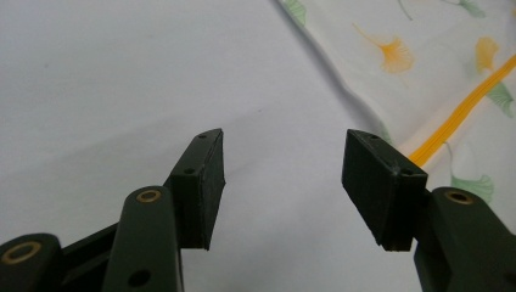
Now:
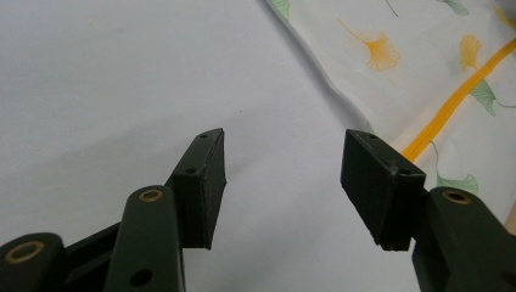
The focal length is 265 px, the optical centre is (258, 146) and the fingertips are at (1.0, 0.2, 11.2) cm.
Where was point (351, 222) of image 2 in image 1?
[355, 222]
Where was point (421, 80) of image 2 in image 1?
[436, 82]
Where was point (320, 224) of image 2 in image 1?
[327, 224]
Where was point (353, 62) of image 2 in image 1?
[367, 65]
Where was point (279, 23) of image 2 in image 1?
[295, 28]
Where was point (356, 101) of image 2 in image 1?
[370, 102]
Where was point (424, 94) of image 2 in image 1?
[438, 95]
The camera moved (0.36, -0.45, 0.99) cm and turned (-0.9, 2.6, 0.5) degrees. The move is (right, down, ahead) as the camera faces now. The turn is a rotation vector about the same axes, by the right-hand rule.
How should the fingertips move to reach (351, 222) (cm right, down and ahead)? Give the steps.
Match in image 1: (355, 222)
Lens distortion: small
Corrected for the turn = (355, 222) rotated by (0.9, -2.6, -0.5) degrees = (342, 216)
Parallax in x = 342 − 351 = -9 px, too small to triangulate
Estimated depth ≈ 16.3 cm
Right of the camera = (x − centre x) × depth ÷ focal length = (351 − 258) × 16.3 ÷ 265 = 5.7 cm
Down from the camera = (y − centre y) × depth ÷ focal length = (222 − 146) × 16.3 ÷ 265 = 4.7 cm
Offset = (right, down, depth) − fingertips = (5.7, 4.7, 16.3) − (1.0, 0.2, 11.2) = (4.7, 4.5, 5.1) cm
Between the fingers? no
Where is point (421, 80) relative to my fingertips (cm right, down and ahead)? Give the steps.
Match in image 1: (436, 82)
Lens distortion: small
Corrected for the turn = (436, 82) rotated by (0.9, -2.6, -0.5) degrees = (419, 78)
Parallax in x = 419 − 421 = -2 px, too small to triangulate
Estimated depth ≈ 23.7 cm
Right of the camera ≈ 14.8 cm
Down from the camera ≈ -5.9 cm
Offset = (right, down, depth) − fingertips = (14.8, -5.9, 23.7) − (1.0, 0.2, 11.2) = (13.8, -6.1, 12.5) cm
Between the fingers? no
